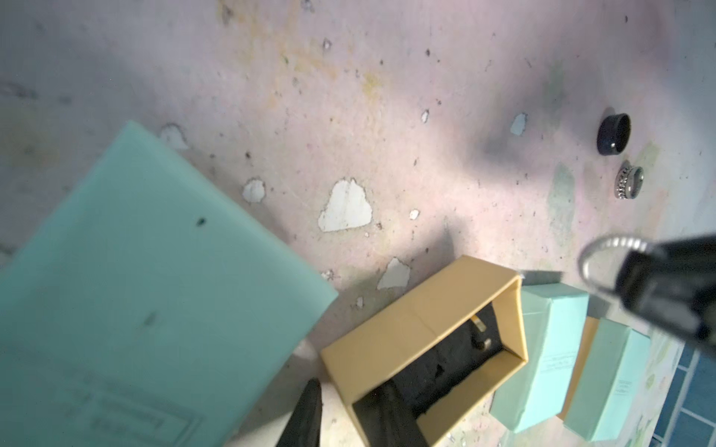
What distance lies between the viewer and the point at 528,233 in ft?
0.463

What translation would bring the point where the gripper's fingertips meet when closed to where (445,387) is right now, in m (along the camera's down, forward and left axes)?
(0.007, 0.008, -0.039)

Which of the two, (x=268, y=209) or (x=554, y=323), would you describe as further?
(x=554, y=323)

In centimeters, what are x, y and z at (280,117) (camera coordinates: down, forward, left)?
(-3.4, 7.4, 2.0)

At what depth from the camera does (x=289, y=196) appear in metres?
0.079

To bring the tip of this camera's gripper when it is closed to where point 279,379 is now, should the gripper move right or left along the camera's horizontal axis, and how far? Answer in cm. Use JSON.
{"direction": "left", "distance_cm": 2.5}

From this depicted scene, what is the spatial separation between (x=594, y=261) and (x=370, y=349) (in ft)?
0.665

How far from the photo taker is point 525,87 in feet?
0.387

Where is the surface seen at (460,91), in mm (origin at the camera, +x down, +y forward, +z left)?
(-56, 102, -45)

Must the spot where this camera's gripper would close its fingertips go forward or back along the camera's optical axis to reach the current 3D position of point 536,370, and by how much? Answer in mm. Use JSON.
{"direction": "forward", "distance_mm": 45}

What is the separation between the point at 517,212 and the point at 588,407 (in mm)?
153

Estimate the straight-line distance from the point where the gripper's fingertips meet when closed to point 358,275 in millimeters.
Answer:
38

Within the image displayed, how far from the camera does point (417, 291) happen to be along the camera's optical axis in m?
0.104

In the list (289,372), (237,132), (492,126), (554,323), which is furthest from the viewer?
(554,323)

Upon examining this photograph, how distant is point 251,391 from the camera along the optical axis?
5.5cm

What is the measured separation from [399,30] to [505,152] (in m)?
0.073

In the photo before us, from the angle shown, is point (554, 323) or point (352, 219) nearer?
point (352, 219)

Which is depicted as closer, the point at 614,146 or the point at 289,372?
the point at 289,372

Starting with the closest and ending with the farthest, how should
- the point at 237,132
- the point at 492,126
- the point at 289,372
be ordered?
the point at 237,132, the point at 289,372, the point at 492,126

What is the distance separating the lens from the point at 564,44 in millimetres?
125

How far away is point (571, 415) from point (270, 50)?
0.274 m

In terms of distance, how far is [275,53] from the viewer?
2.76 inches

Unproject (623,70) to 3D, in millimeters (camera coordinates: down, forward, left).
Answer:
(-97, 154, -168)

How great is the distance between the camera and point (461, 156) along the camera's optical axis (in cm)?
10.8

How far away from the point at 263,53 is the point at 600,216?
231 millimetres

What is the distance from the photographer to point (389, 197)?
0.096m

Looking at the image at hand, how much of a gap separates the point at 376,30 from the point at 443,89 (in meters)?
0.033
